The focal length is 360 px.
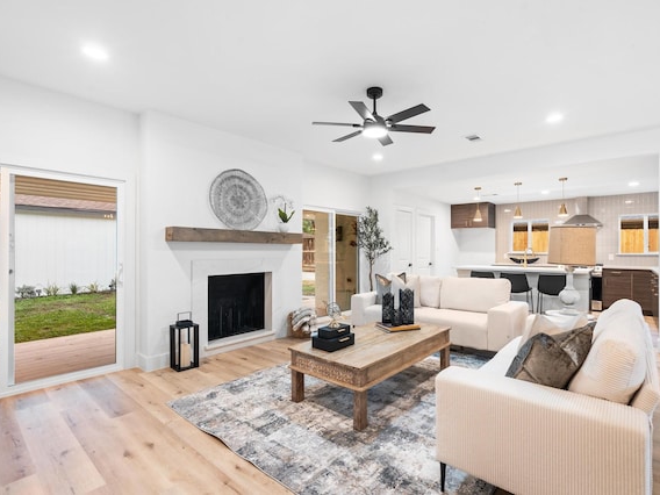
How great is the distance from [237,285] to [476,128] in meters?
3.59

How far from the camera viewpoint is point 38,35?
2.56 meters

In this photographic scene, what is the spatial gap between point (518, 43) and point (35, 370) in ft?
16.6

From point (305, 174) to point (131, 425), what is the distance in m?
4.13

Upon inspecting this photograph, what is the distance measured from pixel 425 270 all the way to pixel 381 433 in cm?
620

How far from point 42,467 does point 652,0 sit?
176 inches

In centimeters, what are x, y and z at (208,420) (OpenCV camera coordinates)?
(-87, 124, 263)

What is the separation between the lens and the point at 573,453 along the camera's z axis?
1.39m

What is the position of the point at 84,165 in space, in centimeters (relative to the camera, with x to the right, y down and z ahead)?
(-237, -79, 360)

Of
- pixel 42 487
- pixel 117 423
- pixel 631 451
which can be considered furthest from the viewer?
pixel 117 423

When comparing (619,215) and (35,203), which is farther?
(619,215)

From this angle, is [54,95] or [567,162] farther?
[567,162]

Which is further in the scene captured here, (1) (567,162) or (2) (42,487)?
(1) (567,162)

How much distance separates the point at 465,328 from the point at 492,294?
0.65 metres

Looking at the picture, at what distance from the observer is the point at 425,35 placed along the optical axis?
7.98 ft

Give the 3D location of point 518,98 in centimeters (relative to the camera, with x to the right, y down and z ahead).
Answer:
(180, -142, 335)

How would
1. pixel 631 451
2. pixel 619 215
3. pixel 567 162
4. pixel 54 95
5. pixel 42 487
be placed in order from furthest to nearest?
pixel 619 215, pixel 567 162, pixel 54 95, pixel 42 487, pixel 631 451

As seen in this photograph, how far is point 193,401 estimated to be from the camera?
116 inches

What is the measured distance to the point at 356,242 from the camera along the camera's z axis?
675 cm

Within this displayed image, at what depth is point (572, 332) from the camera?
65.8 inches

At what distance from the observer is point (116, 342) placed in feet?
12.6

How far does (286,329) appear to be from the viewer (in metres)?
5.13

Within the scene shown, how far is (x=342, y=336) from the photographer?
112 inches
